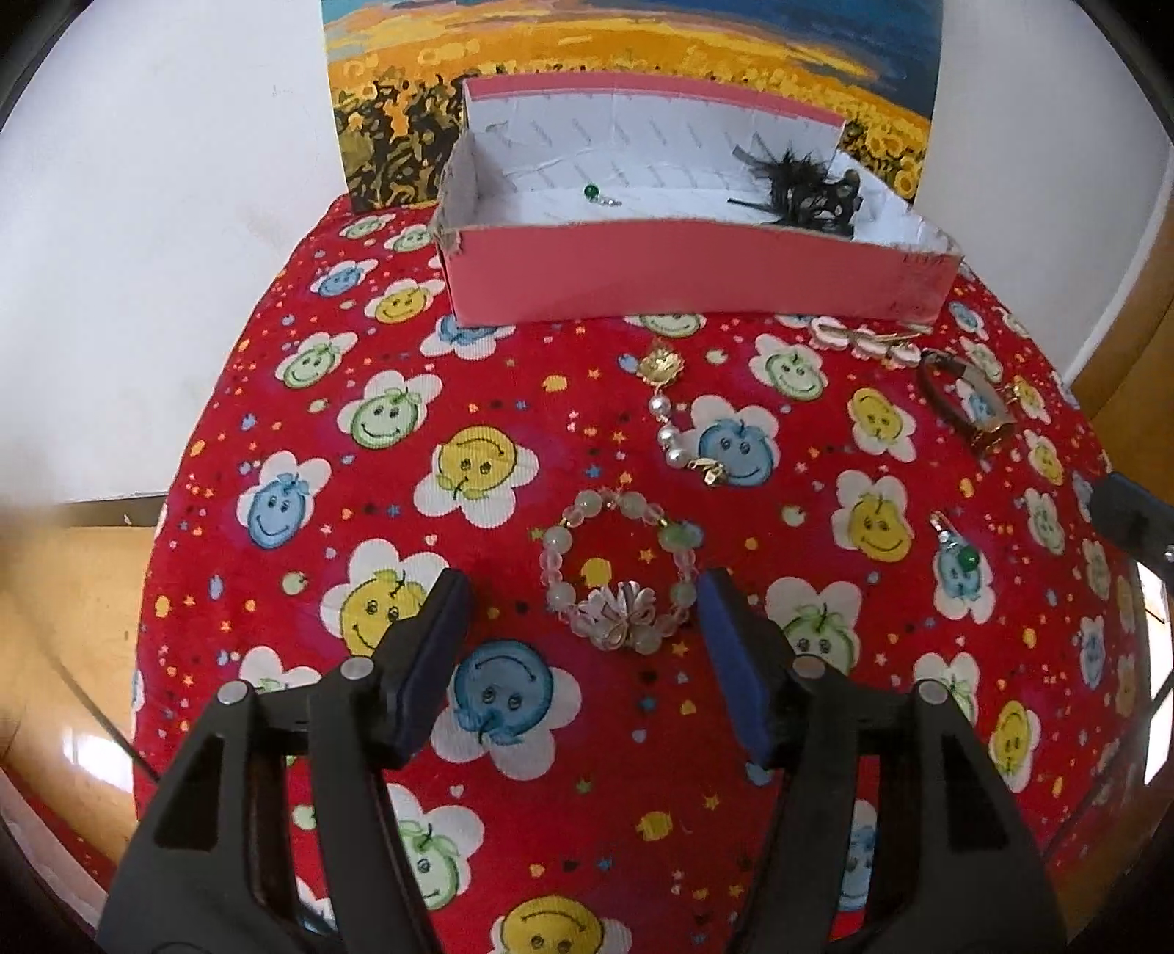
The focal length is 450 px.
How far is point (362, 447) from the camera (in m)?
0.146
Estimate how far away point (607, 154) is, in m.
0.255
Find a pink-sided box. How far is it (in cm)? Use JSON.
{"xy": [527, 249], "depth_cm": 15.1}
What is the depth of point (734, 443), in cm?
14.9
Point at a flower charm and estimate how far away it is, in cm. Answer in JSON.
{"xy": [621, 617], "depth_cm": 11.4}
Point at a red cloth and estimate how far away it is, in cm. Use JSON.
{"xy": [642, 816], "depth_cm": 8.6}
